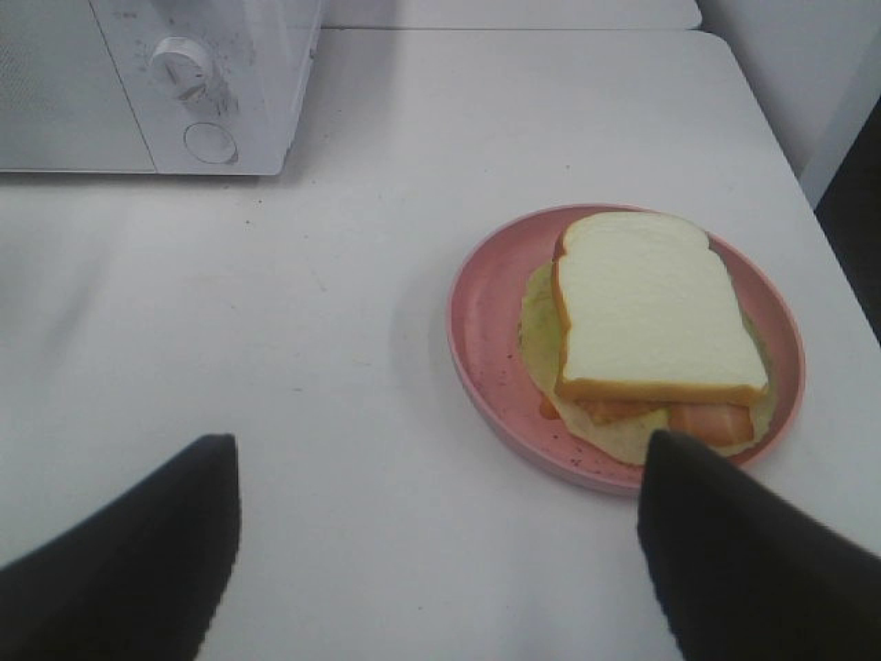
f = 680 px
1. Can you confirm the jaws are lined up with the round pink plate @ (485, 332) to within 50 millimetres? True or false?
false
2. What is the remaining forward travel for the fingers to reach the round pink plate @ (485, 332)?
around 0.296 metres
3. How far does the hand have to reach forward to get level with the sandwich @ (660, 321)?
around 0.252 metres
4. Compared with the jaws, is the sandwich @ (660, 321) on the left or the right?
right
